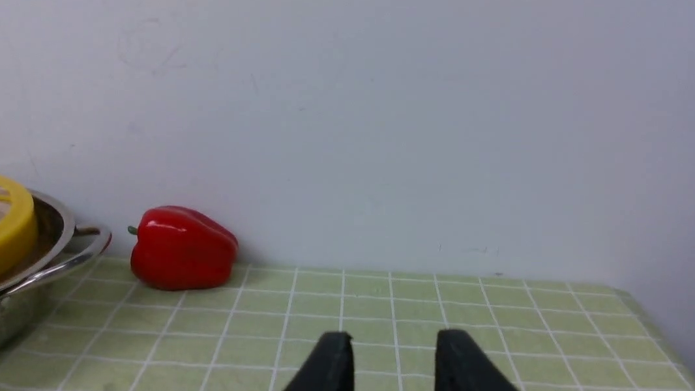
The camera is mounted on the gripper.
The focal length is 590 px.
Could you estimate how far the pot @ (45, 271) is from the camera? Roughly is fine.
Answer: 17 inches
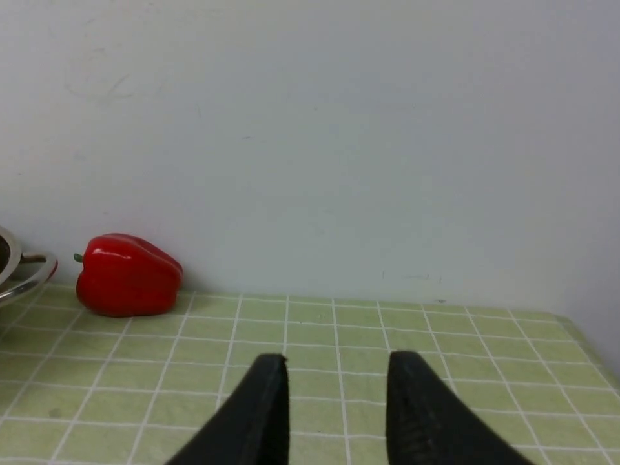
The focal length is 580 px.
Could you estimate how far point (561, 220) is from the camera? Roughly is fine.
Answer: 23 inches
